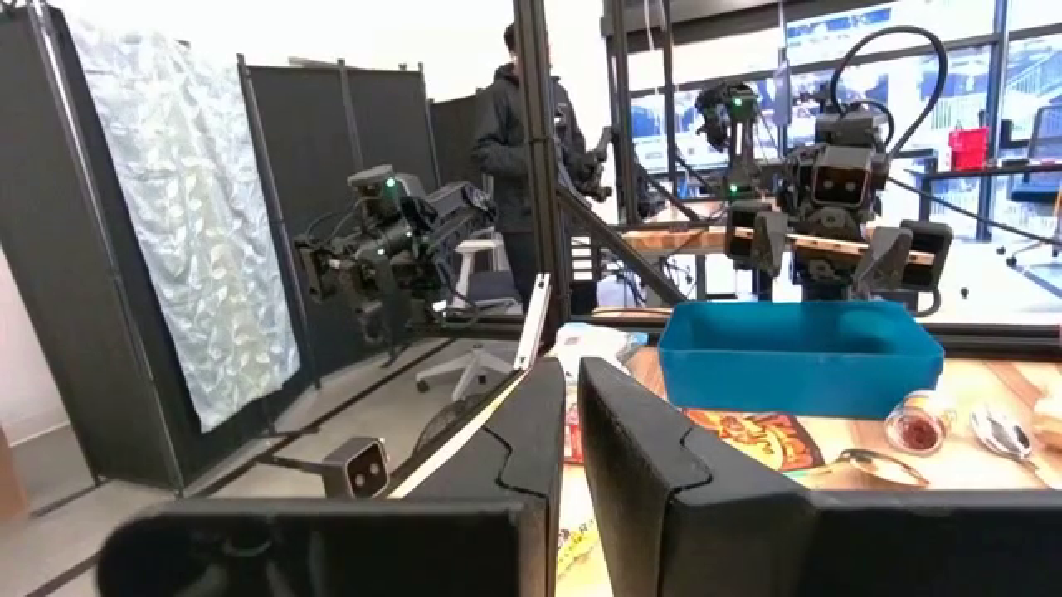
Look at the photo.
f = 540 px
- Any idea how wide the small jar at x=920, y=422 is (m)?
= 0.056
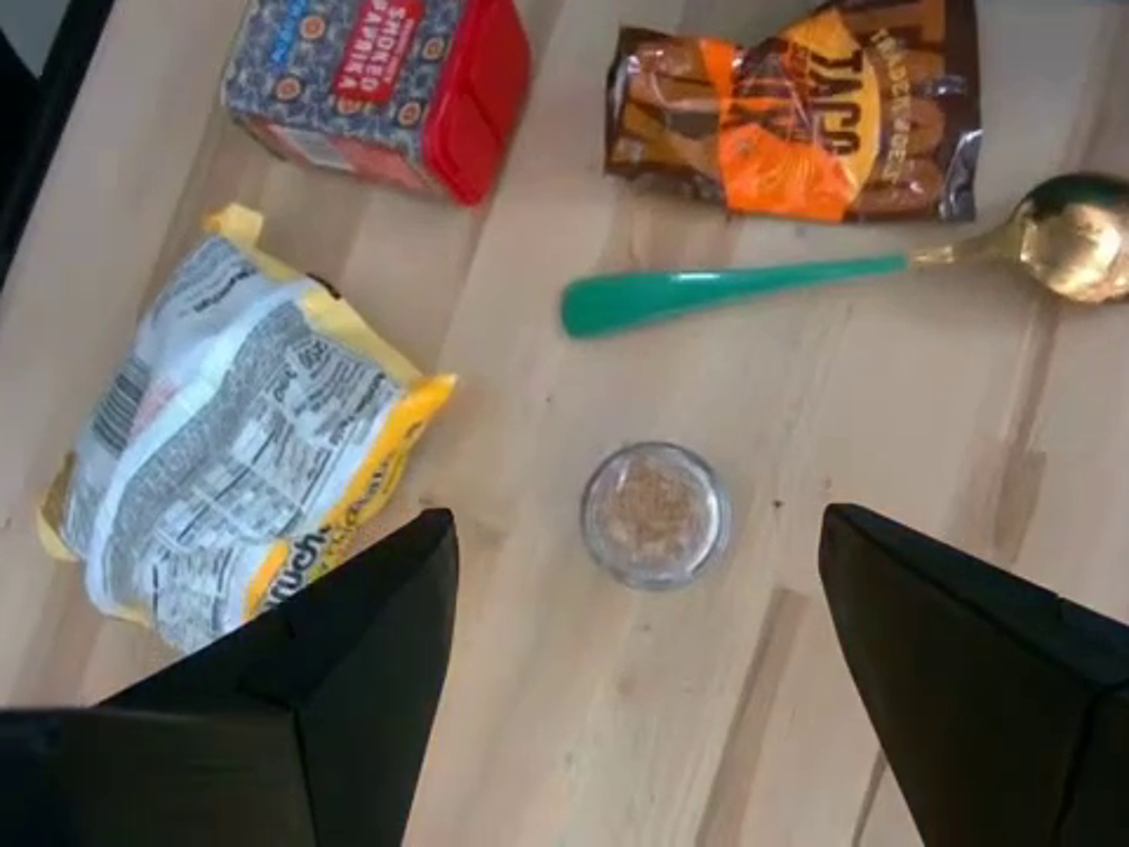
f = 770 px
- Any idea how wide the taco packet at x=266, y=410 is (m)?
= 0.092
